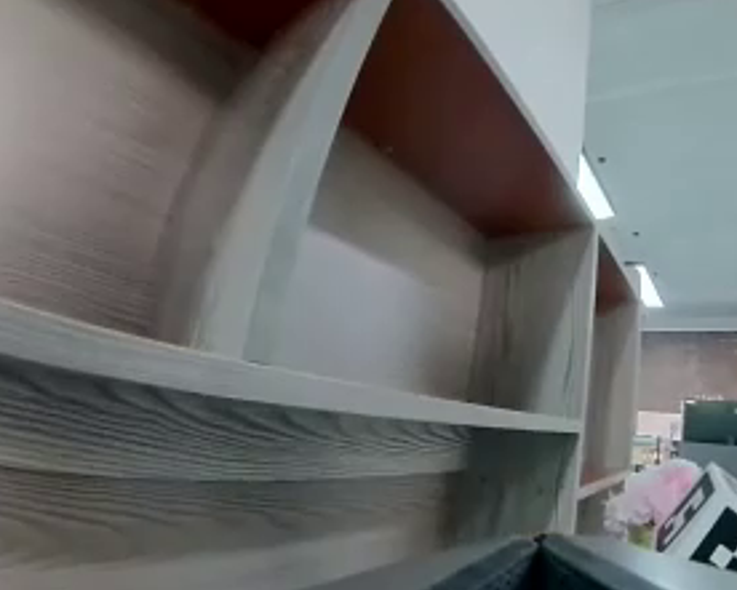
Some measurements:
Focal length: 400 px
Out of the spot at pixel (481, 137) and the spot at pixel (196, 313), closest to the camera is the spot at pixel (196, 313).
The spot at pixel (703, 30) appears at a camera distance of 129.0 cm.
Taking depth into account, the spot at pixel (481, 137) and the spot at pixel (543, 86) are 47.6 cm apart.
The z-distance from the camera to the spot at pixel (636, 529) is 30.0 cm.
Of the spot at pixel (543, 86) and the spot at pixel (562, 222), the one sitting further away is the spot at pixel (543, 86).
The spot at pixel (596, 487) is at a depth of 34.0 cm.
